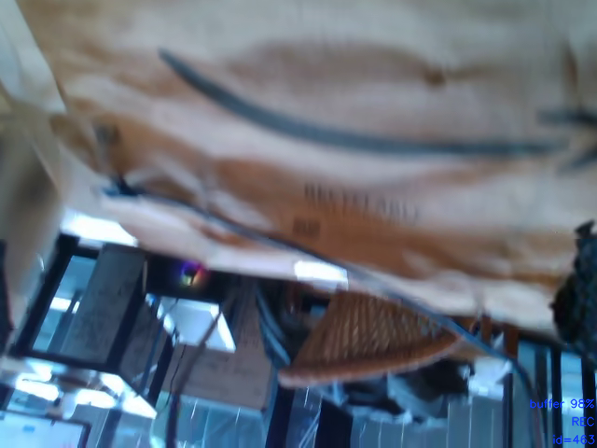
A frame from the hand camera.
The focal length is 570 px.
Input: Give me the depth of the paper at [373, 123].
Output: About 13.8 inches from the camera.
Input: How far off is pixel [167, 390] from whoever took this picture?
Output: Pixel [167, 390] sits about 90.4 inches away.
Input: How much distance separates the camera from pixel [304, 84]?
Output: About 13.0 inches.
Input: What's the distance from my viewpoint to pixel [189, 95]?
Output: Its depth is about 14.1 inches.
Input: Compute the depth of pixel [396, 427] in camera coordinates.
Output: That's 118.1 inches.
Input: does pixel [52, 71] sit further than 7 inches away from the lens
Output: yes
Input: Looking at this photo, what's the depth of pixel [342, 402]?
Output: It's 80.4 inches away.
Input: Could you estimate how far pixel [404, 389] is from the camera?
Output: I'd estimate 76.3 inches.
